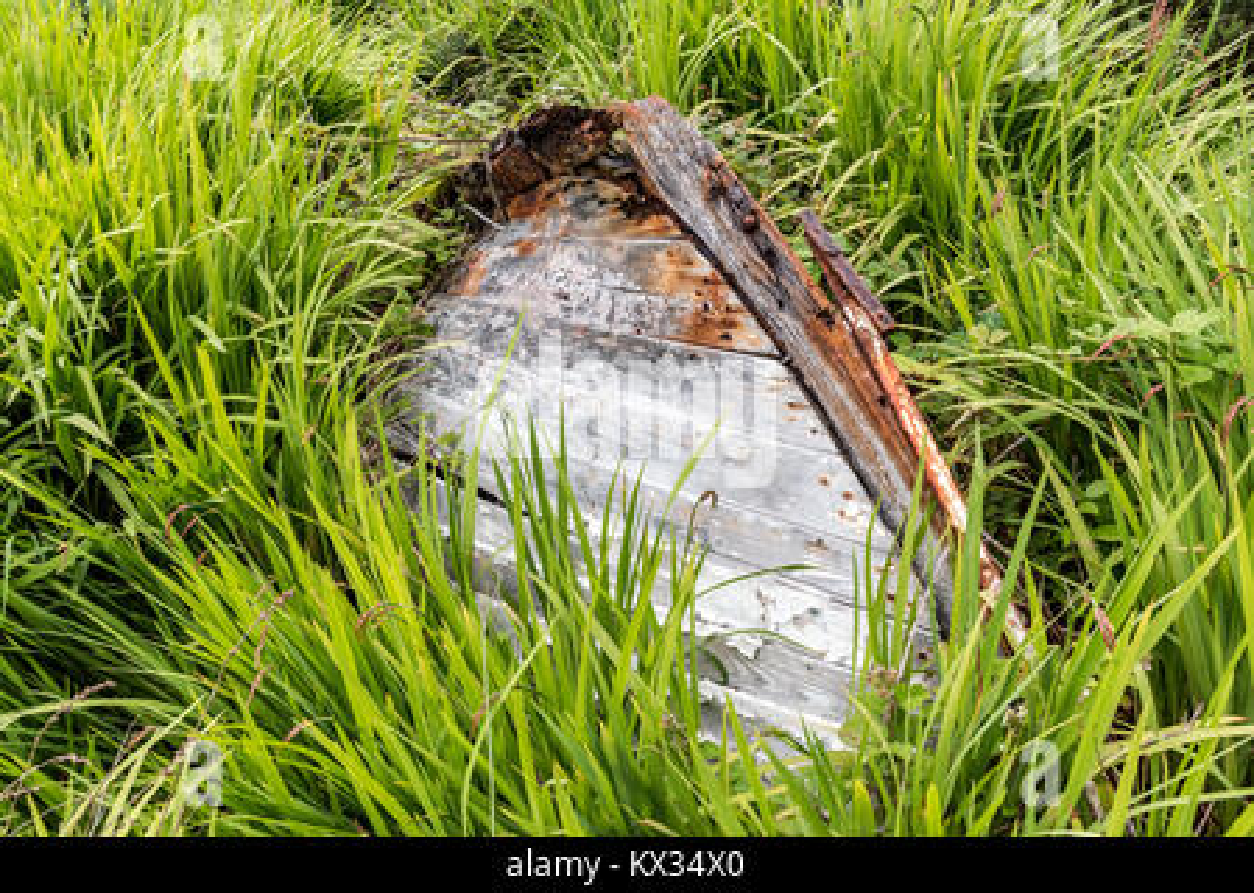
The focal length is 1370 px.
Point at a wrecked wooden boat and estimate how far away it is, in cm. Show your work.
Location: (682, 366)
Edges: (498, 143), (923, 634)
Span in pixels = sqrt((923 - 498)**2 + (634 - 143)**2) = 649 px
Actual span ~ 128.6 cm
Depth = focal length * actual span / span in pixels = 1370 * 128.6 / 649 = 271.5 cm
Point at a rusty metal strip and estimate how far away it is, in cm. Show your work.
Location: (906, 406)
Edges: (805, 210), (1023, 640)
Span in pixels = sqrt((1023 - 805)**2 + (640 - 210)**2) = 482 px
Actual span ~ 89.4 cm
Depth = focal length * actual span / span in pixels = 1370 * 89.4 / 482 = 254.1 cm
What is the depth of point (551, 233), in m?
2.989
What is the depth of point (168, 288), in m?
2.762
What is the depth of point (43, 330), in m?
2.721
